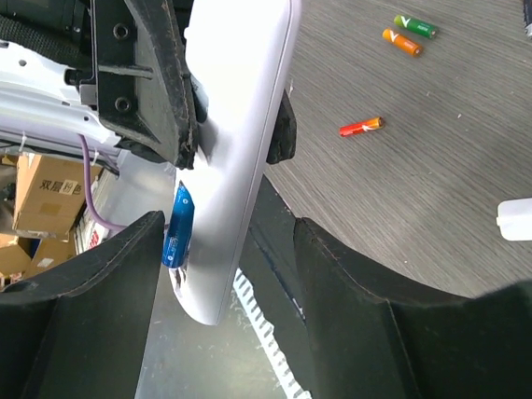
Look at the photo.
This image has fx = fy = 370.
Question: The gripper needs to line up with the red-orange battery at (373, 124); what side-to-side move does that take (cm)? Round it. Just the number. Count right as positive.
Answer: 13

Question: Tell me the sideways offset of the blue battery at (178, 237) relative to the end effector. I need it in cm. Round it. Just the number. Use signs: + is right.
Answer: -2

Question: After going 20 centimetres forward, am I still short of the red-orange battery at (373, 124)? (Y/N)
Answer: N

